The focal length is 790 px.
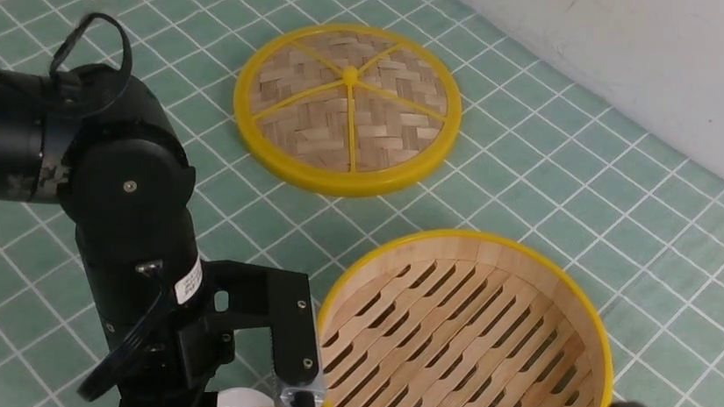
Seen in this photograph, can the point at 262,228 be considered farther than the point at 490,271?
Yes

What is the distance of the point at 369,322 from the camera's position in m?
0.63

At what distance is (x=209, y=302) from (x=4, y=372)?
0.869 feet

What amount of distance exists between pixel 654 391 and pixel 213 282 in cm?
37.4

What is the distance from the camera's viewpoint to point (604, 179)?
0.77m

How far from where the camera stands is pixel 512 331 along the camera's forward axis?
62.8cm

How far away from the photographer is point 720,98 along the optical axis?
73.1 centimetres

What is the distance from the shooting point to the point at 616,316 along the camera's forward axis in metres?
0.67

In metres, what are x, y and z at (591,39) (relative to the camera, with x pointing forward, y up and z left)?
(0.816, 0.167, -0.234)

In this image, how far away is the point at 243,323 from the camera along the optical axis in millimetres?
466

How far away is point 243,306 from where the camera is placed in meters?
0.47

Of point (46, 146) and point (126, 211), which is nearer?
point (46, 146)

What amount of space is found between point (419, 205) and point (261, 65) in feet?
0.74

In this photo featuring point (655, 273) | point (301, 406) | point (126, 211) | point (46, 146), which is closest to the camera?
point (46, 146)

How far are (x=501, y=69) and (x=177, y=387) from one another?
21.34 inches

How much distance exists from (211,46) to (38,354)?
38.1 centimetres

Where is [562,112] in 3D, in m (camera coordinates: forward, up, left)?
(0.824, 0.094, -0.209)

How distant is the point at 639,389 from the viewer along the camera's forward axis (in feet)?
2.05

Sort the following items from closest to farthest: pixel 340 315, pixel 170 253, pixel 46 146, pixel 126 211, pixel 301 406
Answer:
1. pixel 46 146
2. pixel 126 211
3. pixel 170 253
4. pixel 301 406
5. pixel 340 315

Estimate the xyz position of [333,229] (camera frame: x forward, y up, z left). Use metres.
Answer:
(0.721, -0.023, 0.025)

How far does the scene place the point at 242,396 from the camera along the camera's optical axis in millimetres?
586

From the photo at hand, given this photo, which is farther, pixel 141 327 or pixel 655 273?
pixel 655 273

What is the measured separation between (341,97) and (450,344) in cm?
28.0
